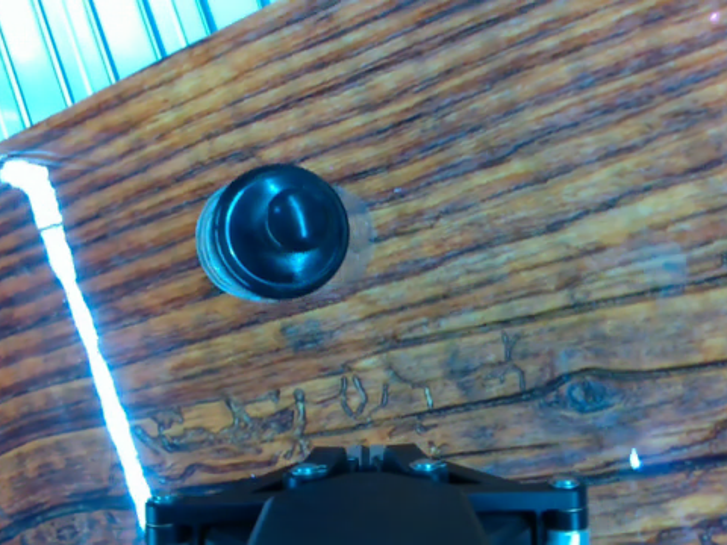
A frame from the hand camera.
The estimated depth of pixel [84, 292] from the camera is 49 cm.
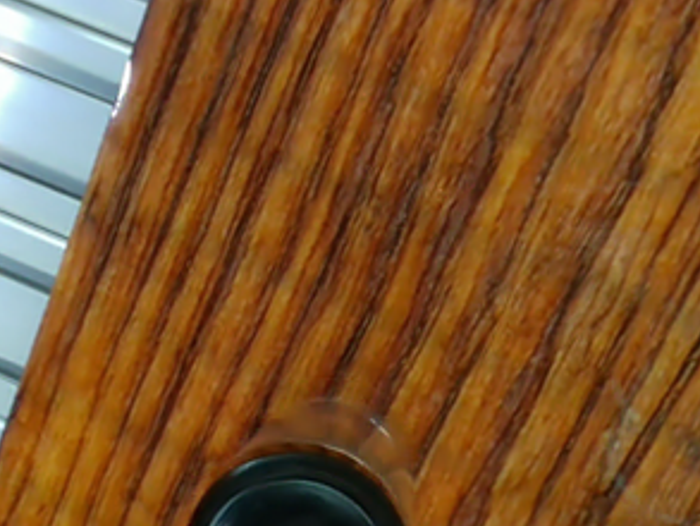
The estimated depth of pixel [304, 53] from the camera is 40 cm.
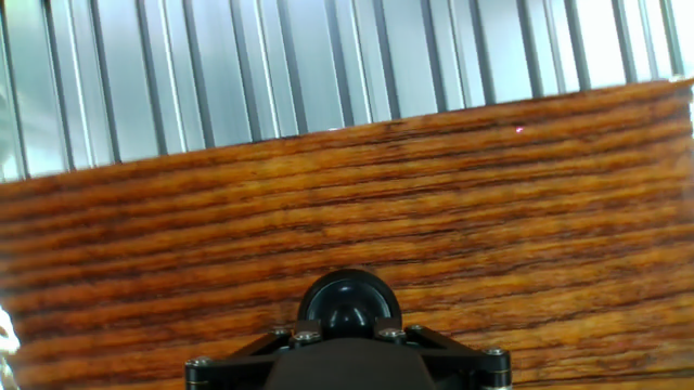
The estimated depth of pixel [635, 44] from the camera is 41 cm.
